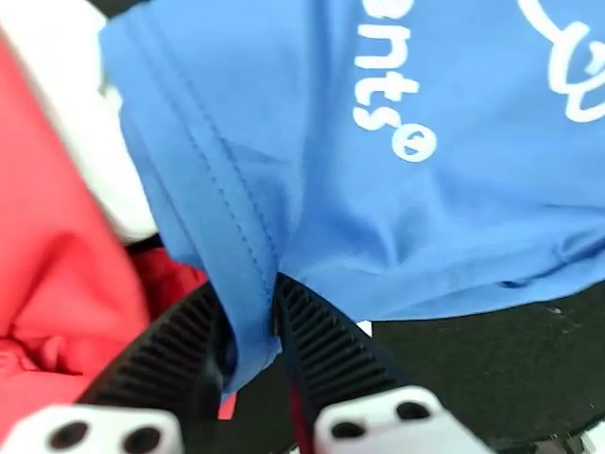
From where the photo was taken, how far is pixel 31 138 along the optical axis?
0.117 meters

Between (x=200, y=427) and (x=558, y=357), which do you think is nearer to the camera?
(x=200, y=427)

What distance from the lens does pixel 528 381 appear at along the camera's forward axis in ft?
0.802

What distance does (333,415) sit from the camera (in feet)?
0.250

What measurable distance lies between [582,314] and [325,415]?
199mm

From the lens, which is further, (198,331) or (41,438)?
(198,331)

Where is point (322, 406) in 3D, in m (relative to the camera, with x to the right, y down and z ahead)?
(0.006, 0.035, 0.081)

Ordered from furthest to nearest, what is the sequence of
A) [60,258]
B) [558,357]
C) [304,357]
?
[558,357], [60,258], [304,357]

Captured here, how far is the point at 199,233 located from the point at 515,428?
26.5 cm

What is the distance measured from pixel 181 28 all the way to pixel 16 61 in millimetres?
47

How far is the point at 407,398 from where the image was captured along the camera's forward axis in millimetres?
79

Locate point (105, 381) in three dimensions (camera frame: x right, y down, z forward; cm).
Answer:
(-3.7, 3.2, 8.5)

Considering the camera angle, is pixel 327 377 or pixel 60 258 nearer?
pixel 327 377

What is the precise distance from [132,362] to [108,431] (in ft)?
0.068

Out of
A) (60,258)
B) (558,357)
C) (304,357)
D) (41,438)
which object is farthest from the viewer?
(558,357)

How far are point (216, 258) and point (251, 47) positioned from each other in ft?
0.192

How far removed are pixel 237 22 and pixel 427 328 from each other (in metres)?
0.167

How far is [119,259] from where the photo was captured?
0.440 ft

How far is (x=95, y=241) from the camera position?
0.129 metres

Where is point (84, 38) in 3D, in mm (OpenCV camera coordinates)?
(-58, -51, 121)

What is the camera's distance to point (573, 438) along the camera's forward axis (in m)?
0.291

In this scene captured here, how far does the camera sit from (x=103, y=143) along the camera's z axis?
0.423 feet

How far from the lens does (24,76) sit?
0.119 metres
